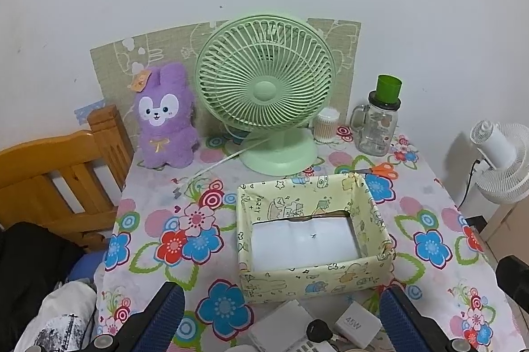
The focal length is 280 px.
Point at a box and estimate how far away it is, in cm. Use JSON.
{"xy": [263, 202], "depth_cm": 43.4}
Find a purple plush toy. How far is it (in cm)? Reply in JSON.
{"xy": [164, 99], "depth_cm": 49.3}
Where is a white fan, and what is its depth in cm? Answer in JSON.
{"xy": [512, 151], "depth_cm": 61.8}
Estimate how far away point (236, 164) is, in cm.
59.2
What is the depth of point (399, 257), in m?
0.440
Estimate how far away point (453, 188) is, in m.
1.032
